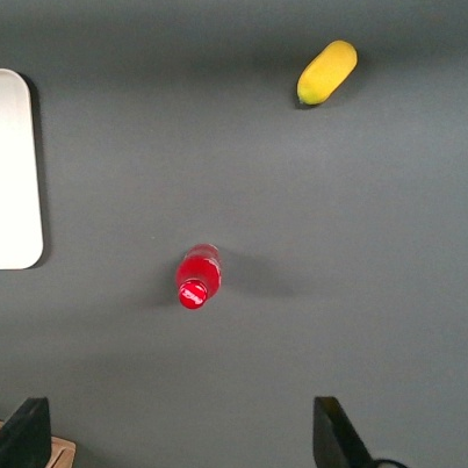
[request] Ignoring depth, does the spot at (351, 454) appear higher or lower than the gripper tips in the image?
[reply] In the image, the spot at (351, 454) appears lower than the gripper tips.
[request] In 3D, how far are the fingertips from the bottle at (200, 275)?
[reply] Around 313 millimetres, I'd say.
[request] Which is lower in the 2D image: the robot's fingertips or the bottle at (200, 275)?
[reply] The robot's fingertips are lower in the 2D image.
